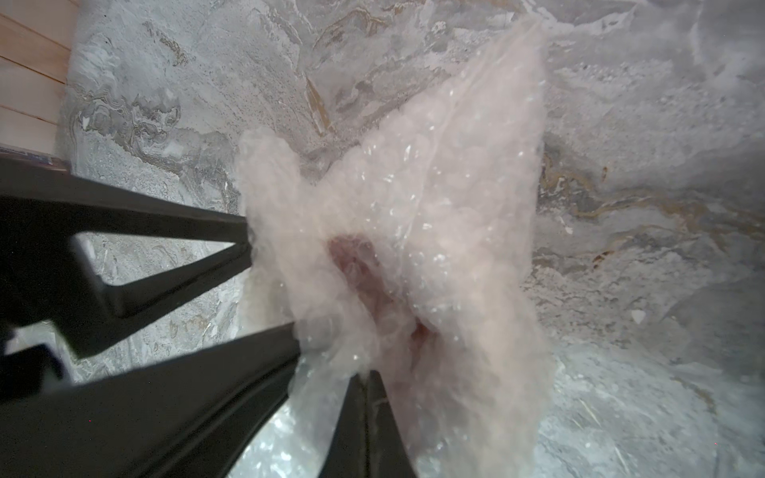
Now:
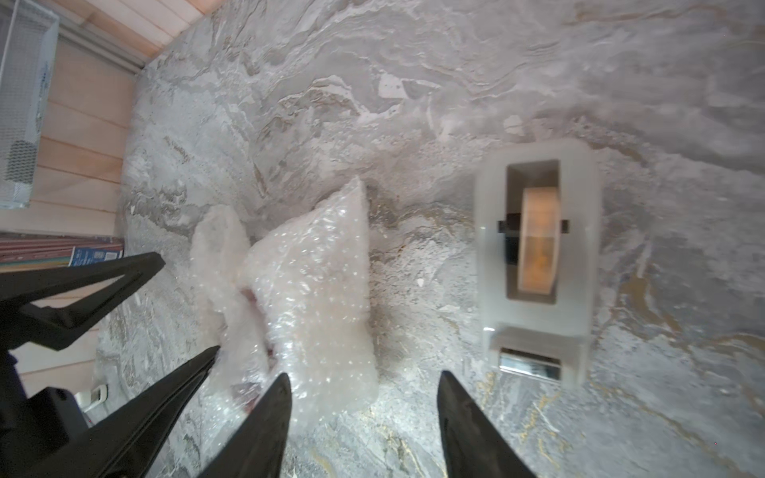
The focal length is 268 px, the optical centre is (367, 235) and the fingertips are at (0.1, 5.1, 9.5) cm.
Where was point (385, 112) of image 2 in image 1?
[592, 23]
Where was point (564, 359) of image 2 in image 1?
out of view
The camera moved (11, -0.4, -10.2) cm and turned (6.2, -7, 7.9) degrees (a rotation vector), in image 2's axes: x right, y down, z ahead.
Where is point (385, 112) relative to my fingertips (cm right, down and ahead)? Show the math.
In image 1: (592, 23)
Lens distortion: small
Without the rotation = (592, 23) rotated by (-6.2, 7, -7.9) degrees = (599, 17)
Shift in x = 599 - 385 = 214 px
Pixels from centre = 599 - 367 = 232 px
Depth = (focal length * move right - pixels from centre * move ahead) / shift = (268 * 11 - 232 * (-10.2)) / 214 = (2948 - (-2366.4)) / 214 = 5314.4 / 214 = 24.8 cm
Right of the camera ~ 1.7 cm
Down from the camera ~ -10.7 cm
Offset = (right, down, depth) - fingertips = (1.7, -10.7, 24.8) - (0.1, 5.1, 9.5) = (1.6, -15.8, 15.3) cm
Between the fingers? no
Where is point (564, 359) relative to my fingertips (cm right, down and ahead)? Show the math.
In image 1: out of view, so can't triangulate
Depth ~ 12.8 cm
Right of the camera ~ 9.5 cm
Down from the camera ~ 5.6 cm
Offset = (right, down, depth) - fingertips = (9.5, 5.6, 12.8) - (0.1, 5.1, 9.5) = (9.4, 0.5, 3.3) cm
Between the fingers? no
